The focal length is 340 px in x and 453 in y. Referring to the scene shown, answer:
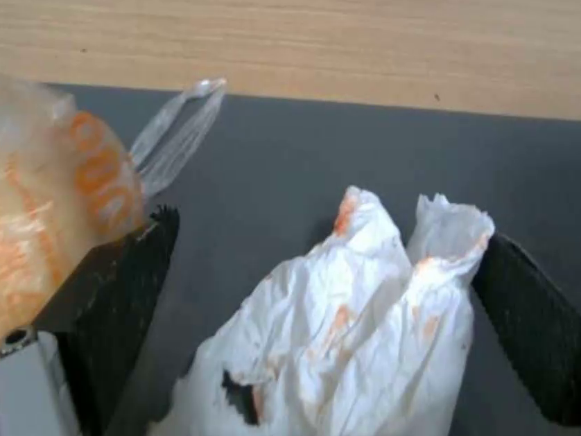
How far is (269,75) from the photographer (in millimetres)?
210

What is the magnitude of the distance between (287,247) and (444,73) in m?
0.163

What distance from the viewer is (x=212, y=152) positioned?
0.166m

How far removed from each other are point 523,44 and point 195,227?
0.911 ft

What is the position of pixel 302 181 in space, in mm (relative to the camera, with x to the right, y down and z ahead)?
(6, -13, 160)

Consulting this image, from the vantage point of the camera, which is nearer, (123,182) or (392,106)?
(123,182)

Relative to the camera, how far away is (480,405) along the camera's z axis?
11.2 centimetres

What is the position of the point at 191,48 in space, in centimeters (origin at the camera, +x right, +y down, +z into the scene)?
(-6.3, -8.1, 21.7)

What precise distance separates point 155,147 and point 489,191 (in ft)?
0.541

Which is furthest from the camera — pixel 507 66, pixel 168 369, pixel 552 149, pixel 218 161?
pixel 507 66

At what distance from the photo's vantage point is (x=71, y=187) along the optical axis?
0.092m

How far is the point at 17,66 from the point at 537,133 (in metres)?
0.298

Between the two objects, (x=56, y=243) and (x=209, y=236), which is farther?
(x=209, y=236)

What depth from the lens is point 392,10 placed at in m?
0.280

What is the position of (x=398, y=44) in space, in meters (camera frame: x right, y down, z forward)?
(0.079, -0.096, 0.248)

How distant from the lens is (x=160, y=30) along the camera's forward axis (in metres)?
0.225

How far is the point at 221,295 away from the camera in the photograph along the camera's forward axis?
0.125m

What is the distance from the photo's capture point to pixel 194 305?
0.122 m

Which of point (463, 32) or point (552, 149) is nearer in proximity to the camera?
point (552, 149)

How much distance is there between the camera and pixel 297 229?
0.145m

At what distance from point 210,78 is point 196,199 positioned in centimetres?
7.6

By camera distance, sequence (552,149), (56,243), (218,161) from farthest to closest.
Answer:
(552,149)
(218,161)
(56,243)
